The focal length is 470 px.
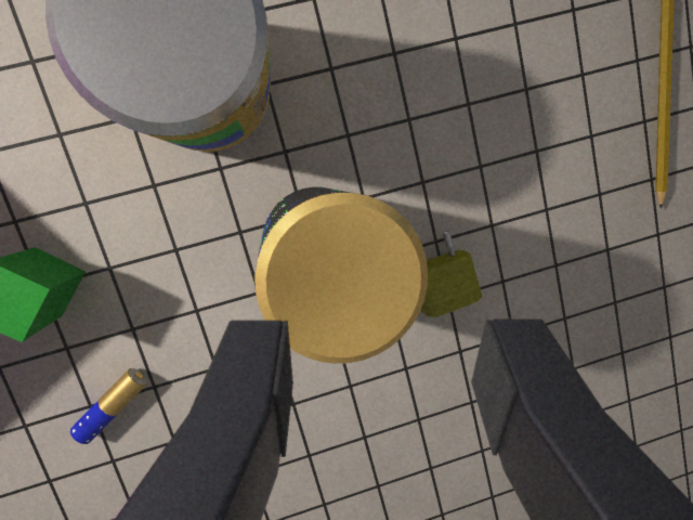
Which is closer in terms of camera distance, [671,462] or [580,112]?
[580,112]

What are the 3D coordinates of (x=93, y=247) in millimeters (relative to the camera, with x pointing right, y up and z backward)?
(-147, 7, -272)

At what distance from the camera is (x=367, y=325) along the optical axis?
0.580ft

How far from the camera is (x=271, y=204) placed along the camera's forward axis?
28.4 centimetres

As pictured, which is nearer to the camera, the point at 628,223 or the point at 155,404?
the point at 155,404

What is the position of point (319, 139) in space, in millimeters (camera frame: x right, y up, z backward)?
(-16, 73, -282)

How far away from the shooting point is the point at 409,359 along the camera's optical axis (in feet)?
1.033

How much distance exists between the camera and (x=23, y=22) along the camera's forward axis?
24.8cm

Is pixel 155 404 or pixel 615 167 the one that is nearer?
pixel 155 404

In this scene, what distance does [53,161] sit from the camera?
0.858ft

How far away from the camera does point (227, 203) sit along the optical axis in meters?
0.280

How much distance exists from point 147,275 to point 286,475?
0.161 meters

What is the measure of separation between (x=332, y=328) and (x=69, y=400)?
8.12 inches

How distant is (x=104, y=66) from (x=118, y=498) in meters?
0.269

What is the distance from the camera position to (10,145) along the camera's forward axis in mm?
257

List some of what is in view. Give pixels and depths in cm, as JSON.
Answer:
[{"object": "block", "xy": [34, 291], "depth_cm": 22.9}, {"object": "charger", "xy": [450, 282], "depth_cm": 28.5}, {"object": "can", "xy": [340, 274], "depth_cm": 17.2}, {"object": "battery", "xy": [108, 406], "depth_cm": 27.5}, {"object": "pencil", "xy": [664, 99], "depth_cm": 30.4}]

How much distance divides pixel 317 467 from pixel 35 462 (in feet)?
0.577

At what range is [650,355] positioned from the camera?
1.127ft
